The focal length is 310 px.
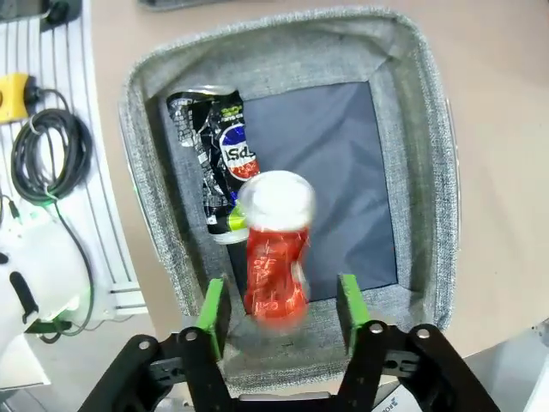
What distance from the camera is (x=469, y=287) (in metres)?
0.318

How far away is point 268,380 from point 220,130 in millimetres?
215

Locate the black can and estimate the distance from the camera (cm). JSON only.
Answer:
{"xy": [214, 164], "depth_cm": 22.9}

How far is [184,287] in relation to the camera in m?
0.229

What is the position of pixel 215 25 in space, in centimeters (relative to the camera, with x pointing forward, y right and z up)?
(24.9, -5.5, 17.3)

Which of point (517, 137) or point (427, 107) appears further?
point (517, 137)

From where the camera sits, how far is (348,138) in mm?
269

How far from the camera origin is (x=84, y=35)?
36.3 cm

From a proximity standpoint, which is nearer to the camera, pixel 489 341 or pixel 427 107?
pixel 427 107

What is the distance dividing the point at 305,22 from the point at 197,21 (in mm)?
120

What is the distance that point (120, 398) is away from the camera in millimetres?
70

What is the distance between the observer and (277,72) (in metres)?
0.250

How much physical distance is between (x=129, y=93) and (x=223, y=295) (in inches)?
6.04

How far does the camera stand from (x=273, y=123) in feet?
0.870

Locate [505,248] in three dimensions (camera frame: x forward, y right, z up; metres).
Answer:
(0.308, 0.286, -0.045)

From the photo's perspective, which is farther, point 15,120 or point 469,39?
point 15,120

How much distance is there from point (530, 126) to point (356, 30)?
26.3 cm

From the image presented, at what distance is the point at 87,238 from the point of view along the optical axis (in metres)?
0.428
